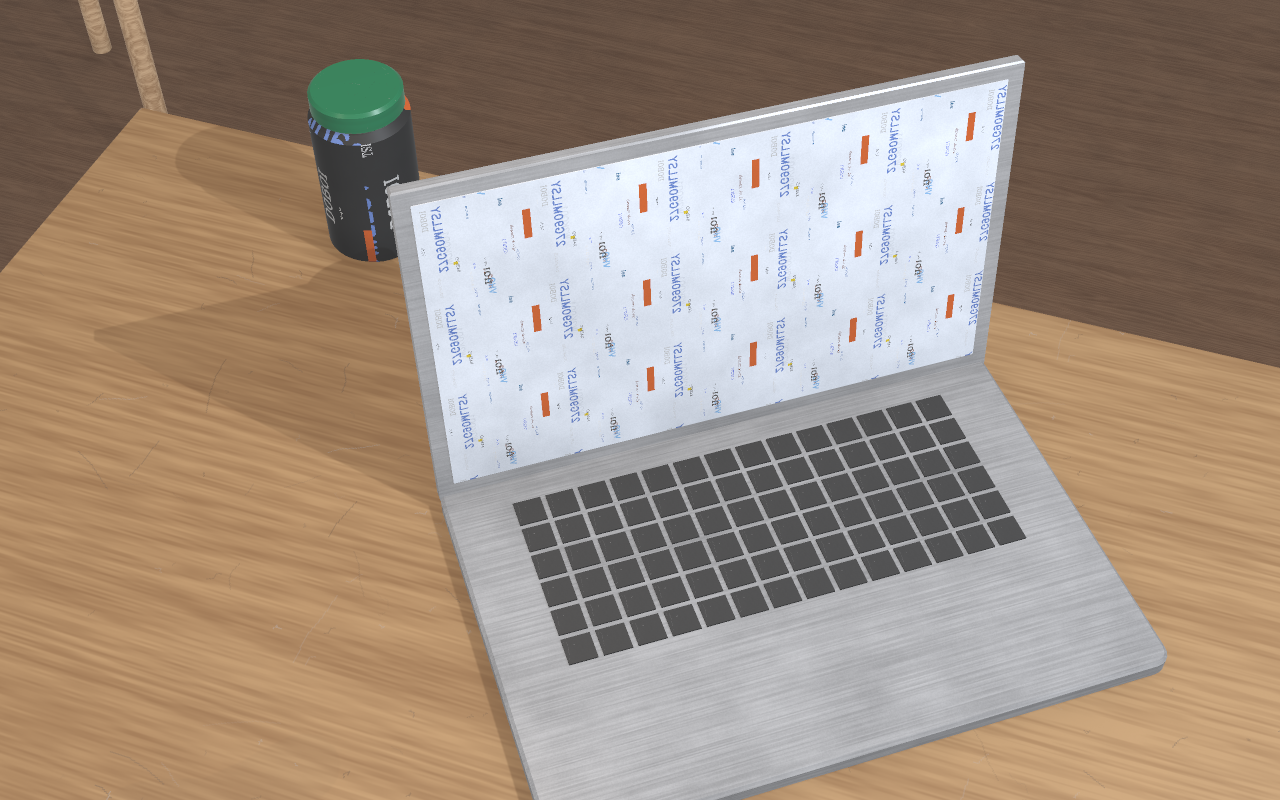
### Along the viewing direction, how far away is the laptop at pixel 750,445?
About 94.8 centimeters.

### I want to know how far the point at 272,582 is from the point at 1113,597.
About 45.6 centimeters.

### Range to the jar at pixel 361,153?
About 99.2 centimeters.

